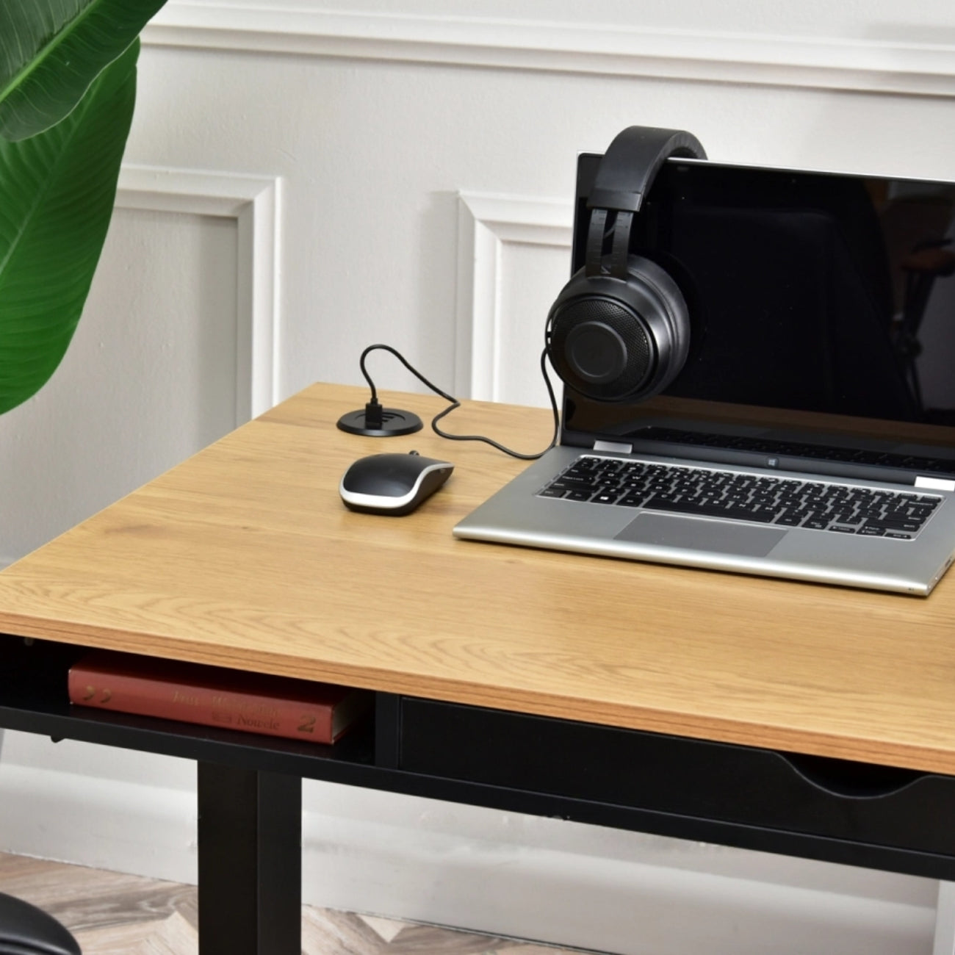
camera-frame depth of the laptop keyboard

1.59 metres.

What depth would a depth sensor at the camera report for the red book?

1.39 metres.

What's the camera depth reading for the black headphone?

1.59 metres.

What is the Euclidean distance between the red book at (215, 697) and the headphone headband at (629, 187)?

0.48 metres.

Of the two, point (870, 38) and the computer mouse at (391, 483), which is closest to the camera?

The computer mouse at (391, 483).

